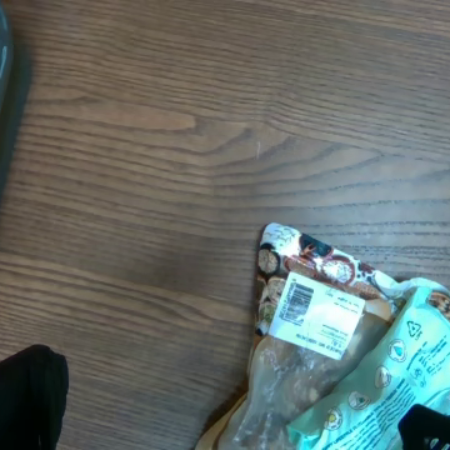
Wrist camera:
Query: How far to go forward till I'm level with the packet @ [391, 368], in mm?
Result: 96 millimetres
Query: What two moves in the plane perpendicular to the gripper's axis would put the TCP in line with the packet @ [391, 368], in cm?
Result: right: 7.6 centimetres, down: 9.7 centimetres
